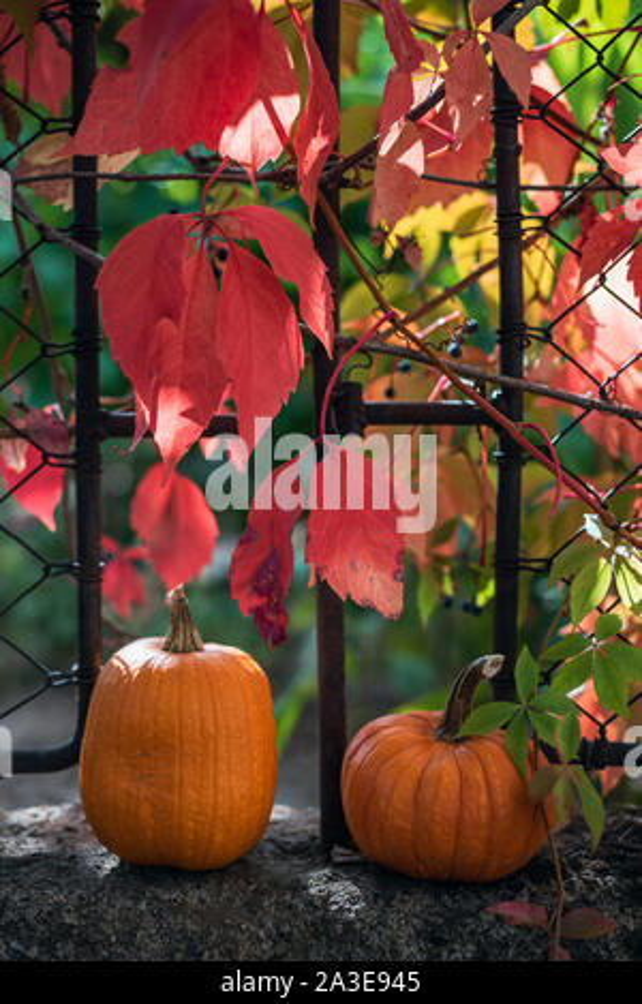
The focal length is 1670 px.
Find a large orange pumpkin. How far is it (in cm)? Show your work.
Position in the image: (178, 750)
Edge pixels: (176, 865), (180, 589)
Span in the image = sqrt((180 - 176)^2 + (865 - 589)^2) = 276 px
Actual span: about 21.4 cm
Depth = focal length * actual span / span in the image = 1670 * 21.4 / 276 = 129.5 cm
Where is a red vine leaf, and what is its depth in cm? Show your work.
Position in the image: (187, 364)
Edge pixels: (172, 465), (202, 245)
Span in the image = sqrt((202 - 172)^2 + (465 - 245)^2) = 222 px
Actual span: about 14.7 cm
Depth = focal length * actual span / span in the image = 1670 * 14.7 / 222 = 110.6 cm
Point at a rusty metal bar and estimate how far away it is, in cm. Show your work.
Position in the image: (424, 414)
Edge pixels: (364, 412), (491, 420)
Span in the image = sqrt((491 - 364)^2 + (420 - 412)^2) = 127 px
Actual span: about 10.4 cm
Depth = focal length * actual span / span in the image = 1670 * 10.4 / 127 = 136.8 cm
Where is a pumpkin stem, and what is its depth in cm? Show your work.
Position in the image: (465, 694)
Edge pixels: (439, 737), (491, 656)
Span in the image = sqrt((491 - 439)^2 + (737 - 656)^2) = 96 px
Actual span: about 7.6 cm
Depth = focal length * actual span / span in the image = 1670 * 7.6 / 96 = 132.2 cm
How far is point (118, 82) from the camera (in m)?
1.082
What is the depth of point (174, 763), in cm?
128.8
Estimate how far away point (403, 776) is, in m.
1.294
